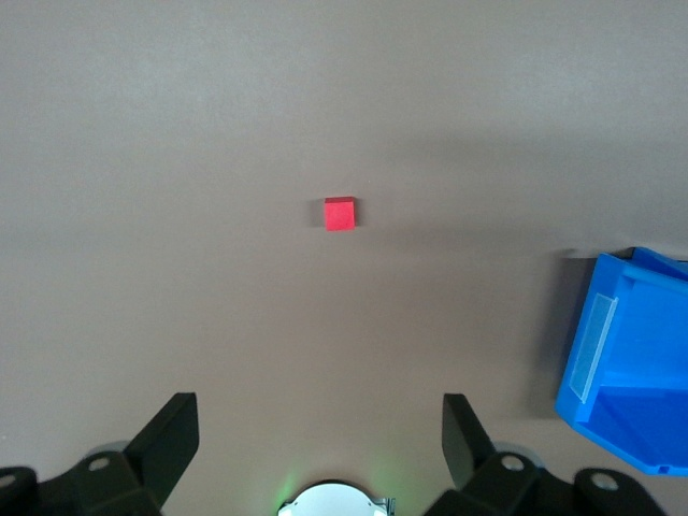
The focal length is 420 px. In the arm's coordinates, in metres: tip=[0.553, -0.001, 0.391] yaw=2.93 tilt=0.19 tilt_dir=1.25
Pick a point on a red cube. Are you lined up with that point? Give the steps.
Red cube: pixel (340, 219)
Going straight down, the gripper lands at: (345, 226)
Error right in the image: about -0.006 m
Error up in the image: about 0.014 m
Image right, in the arm's axes = (cos(yaw), sin(yaw)) = (cos(2.93), sin(2.93)) = (-0.978, 0.210)
Image up, in the arm's axes = (-sin(yaw), cos(yaw)) = (-0.210, -0.978)
Move = error right * image right + error up * image up = -0.006 * (-0.978, 0.210) + 0.014 * (-0.210, -0.978) = (0.003, -0.015) m
Goal = tip + move = (0.553, -0.001) + (0.003, -0.015) = (0.556, -0.016) m
Distance to move = sqrt(0.003^2 + (-0.015)^2) = 0.015 m
Lined up (within 0.02 m)? 0.015 < 0.02, so yes
